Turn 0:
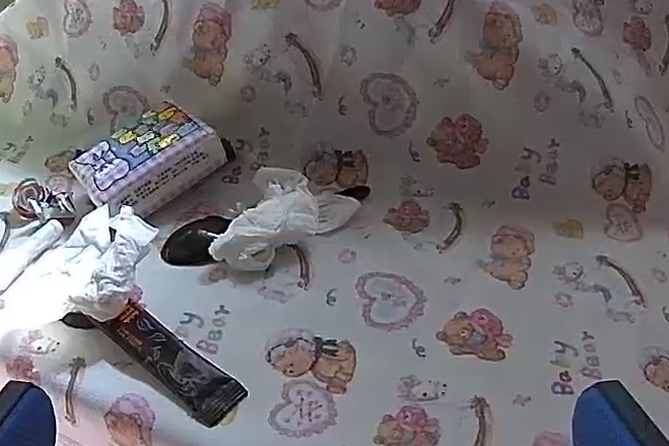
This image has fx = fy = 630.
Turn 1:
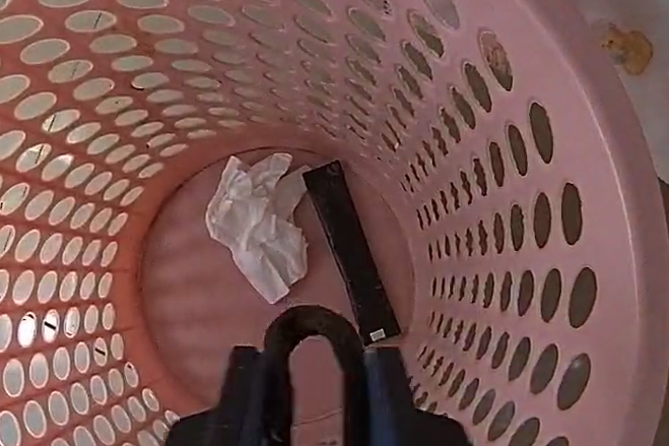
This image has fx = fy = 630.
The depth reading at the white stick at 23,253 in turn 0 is 30.9 cm.
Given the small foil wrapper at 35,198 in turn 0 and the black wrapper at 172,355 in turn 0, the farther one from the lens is the small foil wrapper.
